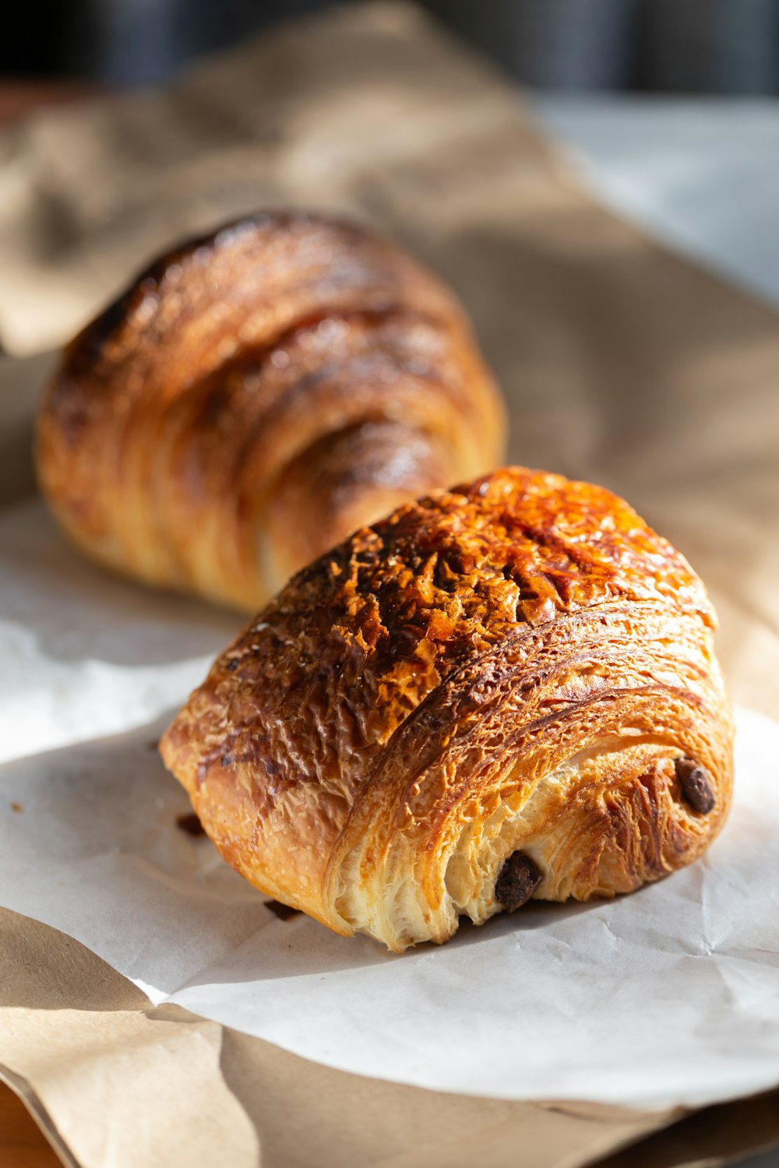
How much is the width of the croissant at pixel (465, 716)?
around 7.9 cm

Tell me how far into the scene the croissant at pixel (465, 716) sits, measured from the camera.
around 38.1 cm

